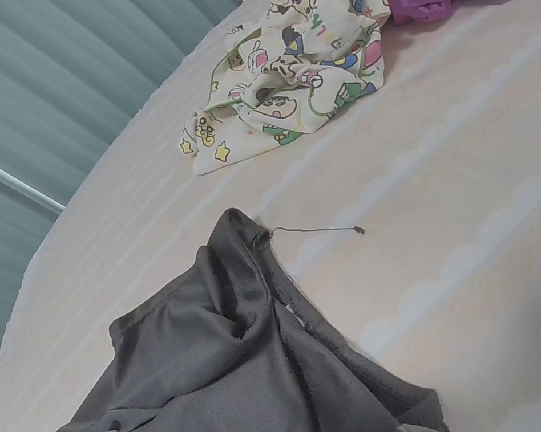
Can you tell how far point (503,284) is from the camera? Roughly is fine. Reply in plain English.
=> The photo places point (503,284) at a depth of 5 inches.
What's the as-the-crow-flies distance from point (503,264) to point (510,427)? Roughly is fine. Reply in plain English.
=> Straight-line distance, point (503,264) to point (510,427): 3 inches.
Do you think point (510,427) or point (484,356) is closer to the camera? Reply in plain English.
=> Comparing point (510,427) with point (484,356), the nearer to the camera is point (510,427).
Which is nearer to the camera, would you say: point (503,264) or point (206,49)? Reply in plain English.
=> In this photo, of point (503,264) and point (206,49), the one closer to the camera is point (503,264).
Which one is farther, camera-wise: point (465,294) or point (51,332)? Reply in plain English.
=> Of point (465,294) and point (51,332), the more remote from the camera is point (51,332).
